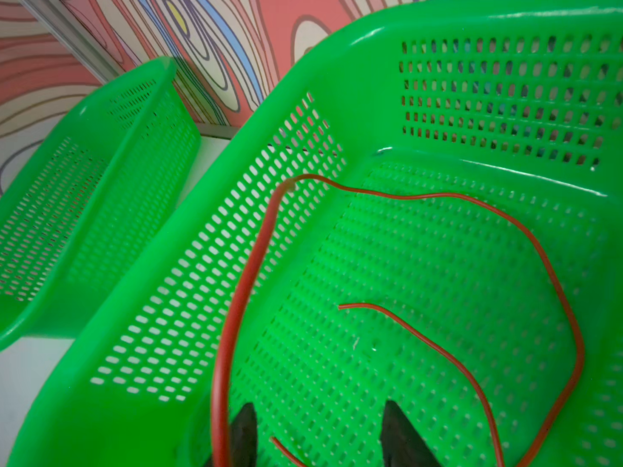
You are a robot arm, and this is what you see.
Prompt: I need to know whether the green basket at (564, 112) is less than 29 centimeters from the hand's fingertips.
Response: Yes.

